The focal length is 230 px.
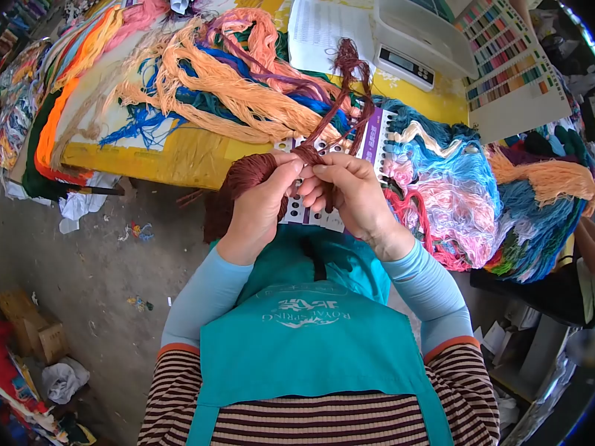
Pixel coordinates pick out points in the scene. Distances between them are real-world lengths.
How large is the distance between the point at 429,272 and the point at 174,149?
47.3 centimetres

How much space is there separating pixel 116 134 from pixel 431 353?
687mm

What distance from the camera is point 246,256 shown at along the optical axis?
10.77 inches

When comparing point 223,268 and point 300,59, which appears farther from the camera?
point 300,59

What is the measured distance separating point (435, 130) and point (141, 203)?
124.8cm

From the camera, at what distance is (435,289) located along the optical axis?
0.284 m

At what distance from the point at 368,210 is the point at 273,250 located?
34.1cm

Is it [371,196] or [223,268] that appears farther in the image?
[223,268]

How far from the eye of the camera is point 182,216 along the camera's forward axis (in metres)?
1.006

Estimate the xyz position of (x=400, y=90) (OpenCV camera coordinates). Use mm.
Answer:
(235, -294, 413)

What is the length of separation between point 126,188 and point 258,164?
107.3 cm

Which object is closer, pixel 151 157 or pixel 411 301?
pixel 411 301

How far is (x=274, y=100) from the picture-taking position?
13.67 inches

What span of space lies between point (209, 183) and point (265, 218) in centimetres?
18.4

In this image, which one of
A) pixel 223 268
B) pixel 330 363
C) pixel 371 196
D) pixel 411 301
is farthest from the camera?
pixel 411 301

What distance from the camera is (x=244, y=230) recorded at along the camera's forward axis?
253 mm

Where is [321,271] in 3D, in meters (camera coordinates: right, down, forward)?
(0.047, 0.093, 0.437)

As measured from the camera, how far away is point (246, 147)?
0.386 metres

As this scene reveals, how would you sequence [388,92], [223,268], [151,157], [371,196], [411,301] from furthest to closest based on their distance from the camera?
[388,92]
[151,157]
[411,301]
[223,268]
[371,196]

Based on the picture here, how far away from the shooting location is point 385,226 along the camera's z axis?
259mm

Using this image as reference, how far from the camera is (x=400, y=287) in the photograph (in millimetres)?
311

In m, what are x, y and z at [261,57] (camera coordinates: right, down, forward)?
(-0.069, -0.327, 0.362)

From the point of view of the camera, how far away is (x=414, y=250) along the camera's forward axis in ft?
0.908
